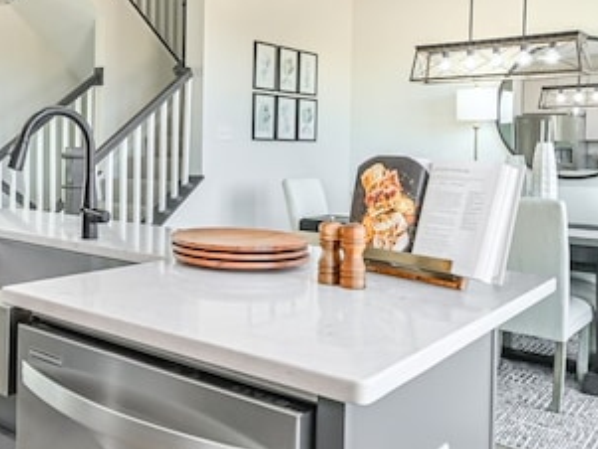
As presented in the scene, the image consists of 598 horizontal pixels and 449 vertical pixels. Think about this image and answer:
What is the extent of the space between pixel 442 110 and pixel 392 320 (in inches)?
203

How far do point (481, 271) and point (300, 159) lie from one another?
453 cm

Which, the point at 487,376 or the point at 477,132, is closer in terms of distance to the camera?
the point at 487,376

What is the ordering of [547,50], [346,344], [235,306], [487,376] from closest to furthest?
[346,344] < [235,306] < [487,376] < [547,50]

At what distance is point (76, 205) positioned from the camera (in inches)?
90.0

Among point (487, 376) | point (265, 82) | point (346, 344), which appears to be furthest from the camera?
point (265, 82)

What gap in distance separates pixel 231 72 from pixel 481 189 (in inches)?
149

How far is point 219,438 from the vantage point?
896 mm

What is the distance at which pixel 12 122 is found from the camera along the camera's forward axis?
18.2ft

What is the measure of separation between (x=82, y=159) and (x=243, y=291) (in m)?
0.98

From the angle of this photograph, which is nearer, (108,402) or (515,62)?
(108,402)

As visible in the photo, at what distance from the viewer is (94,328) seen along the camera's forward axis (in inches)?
40.4

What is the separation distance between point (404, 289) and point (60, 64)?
17.8 ft

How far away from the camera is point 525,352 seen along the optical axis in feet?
13.3

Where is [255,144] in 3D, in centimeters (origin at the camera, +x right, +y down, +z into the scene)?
(-35, -63, 512)

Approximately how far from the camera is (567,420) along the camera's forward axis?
318cm

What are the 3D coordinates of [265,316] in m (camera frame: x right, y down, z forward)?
(-0.06, 0.14, 1.04)

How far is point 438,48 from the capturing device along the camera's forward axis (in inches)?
170

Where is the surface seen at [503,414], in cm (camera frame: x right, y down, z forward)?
(89, 85, 321)

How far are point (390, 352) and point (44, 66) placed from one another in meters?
5.66

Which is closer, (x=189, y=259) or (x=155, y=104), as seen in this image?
(x=189, y=259)

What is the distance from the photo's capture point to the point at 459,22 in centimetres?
579

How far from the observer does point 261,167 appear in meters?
5.21
